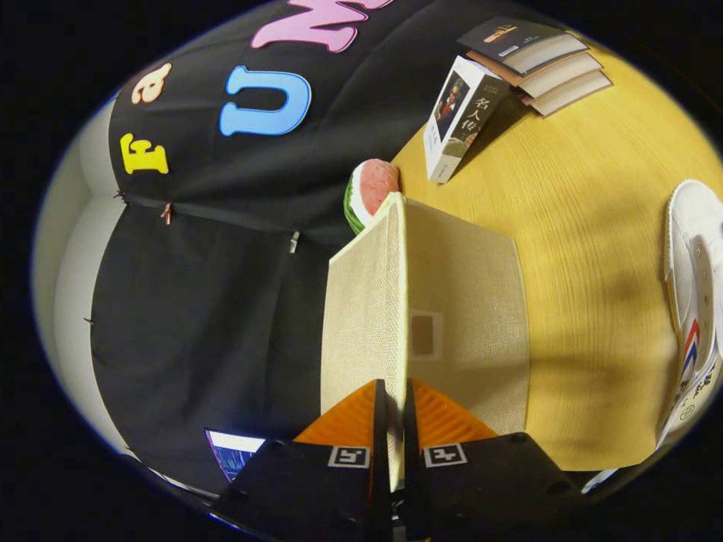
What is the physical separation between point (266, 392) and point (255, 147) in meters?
1.13

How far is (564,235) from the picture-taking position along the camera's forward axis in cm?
20.2

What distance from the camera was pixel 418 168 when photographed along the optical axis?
1.829 feet

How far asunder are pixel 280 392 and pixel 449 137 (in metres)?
1.16

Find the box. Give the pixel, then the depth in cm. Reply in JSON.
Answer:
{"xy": [468, 316], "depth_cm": 18.1}

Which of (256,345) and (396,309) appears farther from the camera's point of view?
(256,345)

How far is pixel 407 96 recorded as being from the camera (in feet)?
1.73

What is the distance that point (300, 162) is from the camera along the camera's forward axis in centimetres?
82.0

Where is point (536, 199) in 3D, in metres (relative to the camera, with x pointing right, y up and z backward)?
(0.215, 0.108, -0.241)

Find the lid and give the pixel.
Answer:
(388, 302)

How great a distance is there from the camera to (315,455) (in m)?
0.06

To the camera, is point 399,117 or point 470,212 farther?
point 399,117

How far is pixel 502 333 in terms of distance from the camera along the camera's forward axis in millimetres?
196

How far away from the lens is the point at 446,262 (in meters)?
0.19

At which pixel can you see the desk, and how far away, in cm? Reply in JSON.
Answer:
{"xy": [584, 248], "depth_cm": 17.6}

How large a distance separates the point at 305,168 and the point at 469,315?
877 millimetres

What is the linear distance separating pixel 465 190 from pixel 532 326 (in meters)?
0.28

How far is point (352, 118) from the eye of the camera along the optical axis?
0.63 meters

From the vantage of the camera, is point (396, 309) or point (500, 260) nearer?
point (396, 309)

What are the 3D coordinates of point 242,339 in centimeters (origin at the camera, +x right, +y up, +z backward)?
(-54.7, -34.2, -98.3)
